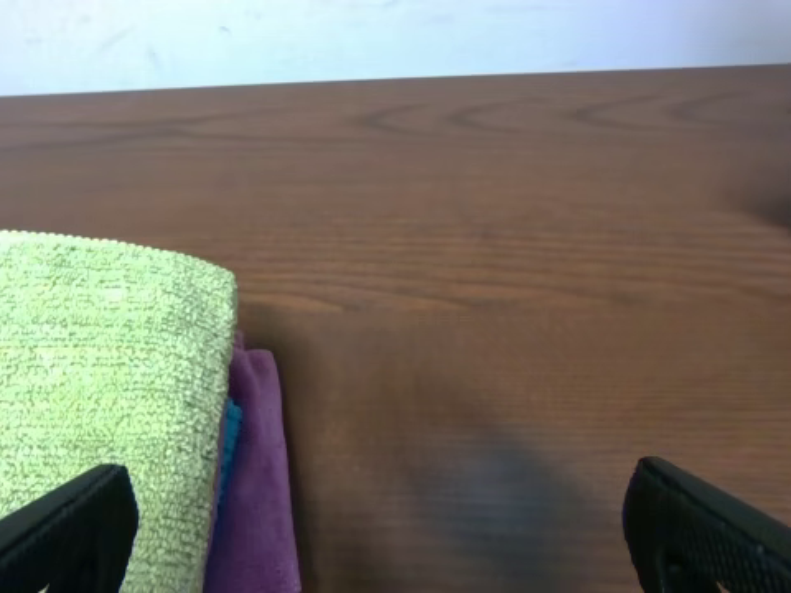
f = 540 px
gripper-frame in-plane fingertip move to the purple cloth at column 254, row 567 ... left 0.043 metres, down 0.106 metres
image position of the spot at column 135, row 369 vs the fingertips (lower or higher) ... higher
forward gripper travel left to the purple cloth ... 0.063 metres
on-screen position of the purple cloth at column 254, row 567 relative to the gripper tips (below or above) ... below
